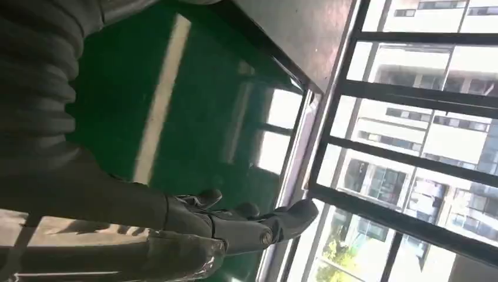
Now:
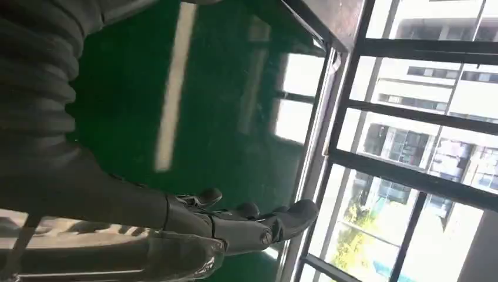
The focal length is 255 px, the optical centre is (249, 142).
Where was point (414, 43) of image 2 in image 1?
[391, 88]
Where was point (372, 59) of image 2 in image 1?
[353, 99]
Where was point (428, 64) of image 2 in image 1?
[404, 108]
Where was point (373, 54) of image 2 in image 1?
[353, 95]
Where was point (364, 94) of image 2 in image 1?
[345, 131]
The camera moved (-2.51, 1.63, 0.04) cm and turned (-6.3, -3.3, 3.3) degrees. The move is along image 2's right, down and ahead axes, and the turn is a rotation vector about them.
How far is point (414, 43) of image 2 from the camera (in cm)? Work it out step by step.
In image 1: (391, 88)
Lens distortion: small
With the camera's turn undone = (391, 88) rotated by (6.3, 3.3, -3.3) degrees = (412, 46)
Parallax in y = 46 - 43 = 3 px, too small to triangulate
Estimated depth ~ 218.6 cm
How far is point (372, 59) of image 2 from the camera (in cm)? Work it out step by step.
In image 1: (353, 99)
Lens distortion: small
With the camera's turn undone = (353, 99) rotated by (6.3, 3.3, -3.3) degrees = (370, 61)
Parallax in x = 370 - 372 = -2 px, too small to triangulate
Estimated depth ~ 235.8 cm
